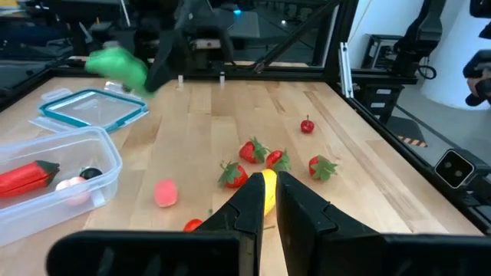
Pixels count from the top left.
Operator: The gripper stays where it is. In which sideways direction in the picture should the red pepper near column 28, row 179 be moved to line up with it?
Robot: right
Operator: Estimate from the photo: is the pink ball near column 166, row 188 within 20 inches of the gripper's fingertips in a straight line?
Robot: yes
